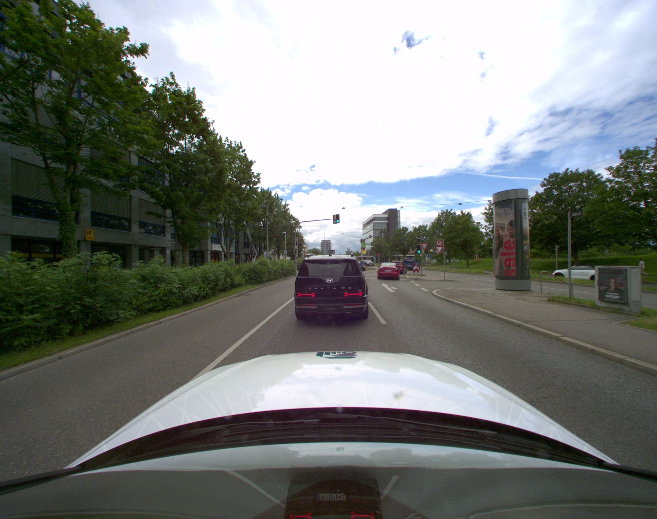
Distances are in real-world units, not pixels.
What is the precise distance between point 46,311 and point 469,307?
33.2ft

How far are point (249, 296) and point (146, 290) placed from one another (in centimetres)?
460

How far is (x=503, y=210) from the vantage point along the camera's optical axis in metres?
12.0

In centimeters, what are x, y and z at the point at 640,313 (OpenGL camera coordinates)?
(733, -132, -586)

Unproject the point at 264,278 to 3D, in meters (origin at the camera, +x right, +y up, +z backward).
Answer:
(-4.79, -1.41, -17.14)

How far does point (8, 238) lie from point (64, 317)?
1191 centimetres

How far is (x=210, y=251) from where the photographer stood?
30464 mm

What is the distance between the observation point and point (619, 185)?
20.7m

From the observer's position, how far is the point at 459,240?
40.7m

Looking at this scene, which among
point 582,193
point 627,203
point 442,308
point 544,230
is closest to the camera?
point 442,308

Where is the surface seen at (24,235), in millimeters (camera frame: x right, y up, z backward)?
(-15356, 1104, -12251)

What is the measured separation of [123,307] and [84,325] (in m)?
0.96

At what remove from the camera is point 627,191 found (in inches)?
798

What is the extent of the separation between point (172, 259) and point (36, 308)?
78.8 feet

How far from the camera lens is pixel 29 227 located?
12444 millimetres

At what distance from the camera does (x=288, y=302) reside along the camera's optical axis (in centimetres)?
921

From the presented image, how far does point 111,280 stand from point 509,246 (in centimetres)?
1511

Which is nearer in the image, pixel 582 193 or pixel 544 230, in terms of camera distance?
pixel 582 193

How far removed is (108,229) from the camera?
16998 mm

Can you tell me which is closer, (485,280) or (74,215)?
(74,215)

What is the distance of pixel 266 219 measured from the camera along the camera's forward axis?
4005 centimetres

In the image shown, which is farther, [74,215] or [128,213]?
[128,213]

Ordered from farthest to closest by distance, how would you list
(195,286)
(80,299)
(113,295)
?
1. (195,286)
2. (113,295)
3. (80,299)
